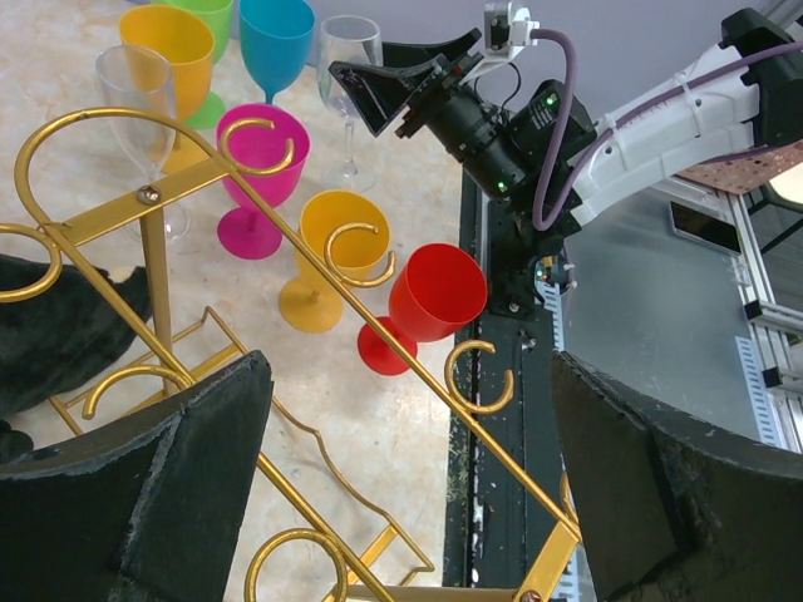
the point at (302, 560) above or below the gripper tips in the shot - below
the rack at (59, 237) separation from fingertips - 0.146m
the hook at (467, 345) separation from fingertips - 0.086m
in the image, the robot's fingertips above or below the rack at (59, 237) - below
